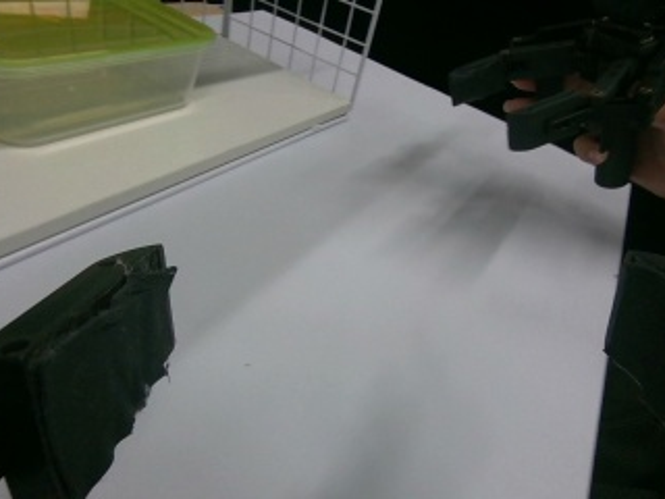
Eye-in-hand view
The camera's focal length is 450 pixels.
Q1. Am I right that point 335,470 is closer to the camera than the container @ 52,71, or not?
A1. Yes.

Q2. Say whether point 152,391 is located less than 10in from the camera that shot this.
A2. Yes.

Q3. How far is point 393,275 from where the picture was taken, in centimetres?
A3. 25.8cm.

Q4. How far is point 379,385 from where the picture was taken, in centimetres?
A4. 19.7cm.

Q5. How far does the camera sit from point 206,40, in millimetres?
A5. 285mm.

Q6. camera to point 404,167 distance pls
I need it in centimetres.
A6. 36.5cm.

